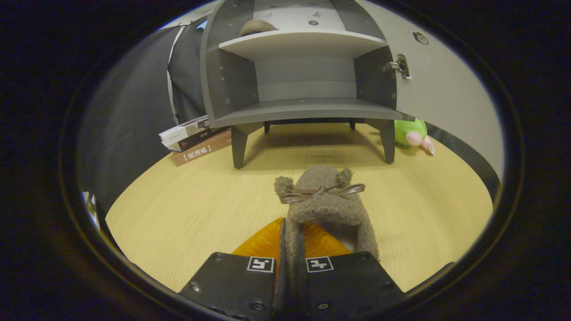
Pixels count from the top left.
The camera depth at the surface at 268,94 is 16.0 in.
The camera depth at the surface at 350,143 is 13.2 in.
The camera depth at the surface at 194,101 is 25.0 in.
The camera depth at the surface at 225,65 is 8.0 in.
The camera depth at the surface at 278,61 is 13.1 in.
The camera depth at the surface at 328,146 is 13.1 in.
Measured from the camera, the surface at 256,69 is 13.9 in away.
The Euclidean distance from the surface at 225,65 to the surface at 268,94 measures 8.4 in.
